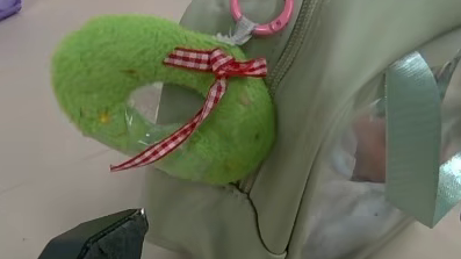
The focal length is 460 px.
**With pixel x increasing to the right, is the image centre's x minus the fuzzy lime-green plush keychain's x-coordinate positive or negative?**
positive

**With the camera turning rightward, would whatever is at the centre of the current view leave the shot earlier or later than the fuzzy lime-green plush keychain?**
later

